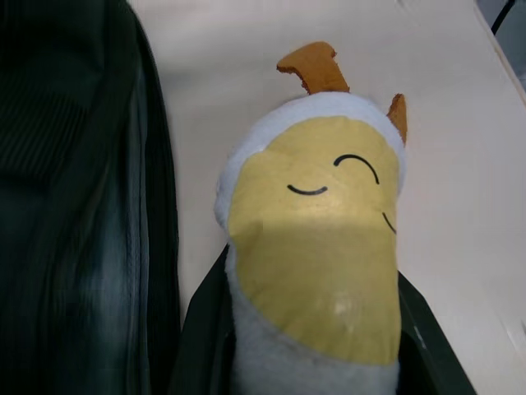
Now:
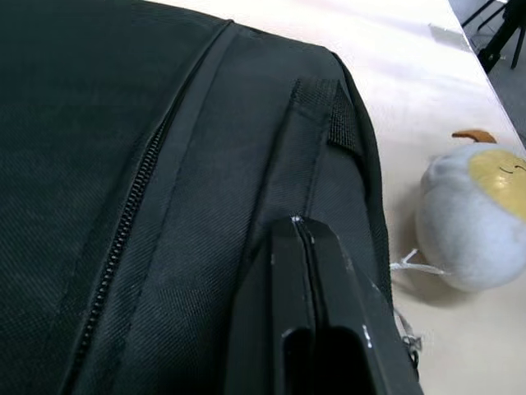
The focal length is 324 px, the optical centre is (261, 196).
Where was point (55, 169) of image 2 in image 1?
out of view
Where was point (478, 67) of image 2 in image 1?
out of view
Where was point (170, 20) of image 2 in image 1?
out of view
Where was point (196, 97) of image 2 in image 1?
out of view
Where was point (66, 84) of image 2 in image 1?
out of view
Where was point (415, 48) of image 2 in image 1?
out of view
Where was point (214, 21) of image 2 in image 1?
out of view
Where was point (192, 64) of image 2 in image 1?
out of view
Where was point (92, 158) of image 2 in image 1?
out of view
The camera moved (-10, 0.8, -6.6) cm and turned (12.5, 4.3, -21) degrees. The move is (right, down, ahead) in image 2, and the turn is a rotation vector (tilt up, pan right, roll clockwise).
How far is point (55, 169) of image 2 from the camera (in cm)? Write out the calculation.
Same point in image 1: out of view, so can't triangulate
Depth ≈ 9.8 cm
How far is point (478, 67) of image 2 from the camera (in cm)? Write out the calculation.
Same point in image 1: out of view, so can't triangulate
Depth ≈ 32.0 cm
